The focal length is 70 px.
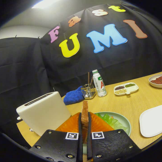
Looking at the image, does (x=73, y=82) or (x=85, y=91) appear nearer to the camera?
(x=85, y=91)

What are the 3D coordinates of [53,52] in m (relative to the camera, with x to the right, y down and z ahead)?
(-0.399, -0.472, 0.948)

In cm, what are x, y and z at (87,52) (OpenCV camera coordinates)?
(6.7, -34.1, 70.1)

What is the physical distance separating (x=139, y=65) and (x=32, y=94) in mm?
1307

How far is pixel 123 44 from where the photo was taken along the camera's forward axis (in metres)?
0.50

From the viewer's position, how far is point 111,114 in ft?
0.73

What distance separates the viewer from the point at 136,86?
14.68 inches

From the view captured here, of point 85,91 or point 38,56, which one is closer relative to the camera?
point 85,91

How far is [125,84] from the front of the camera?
1.607 feet

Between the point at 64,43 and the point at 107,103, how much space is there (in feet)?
3.00

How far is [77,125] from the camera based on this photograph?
0.09 metres

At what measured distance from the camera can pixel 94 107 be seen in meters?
0.37

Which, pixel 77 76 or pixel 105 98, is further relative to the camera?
pixel 77 76

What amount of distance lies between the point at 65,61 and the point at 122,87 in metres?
0.71

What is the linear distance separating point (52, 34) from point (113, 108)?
4.394ft

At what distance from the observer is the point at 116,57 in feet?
1.88

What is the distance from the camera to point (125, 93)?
37.2 cm
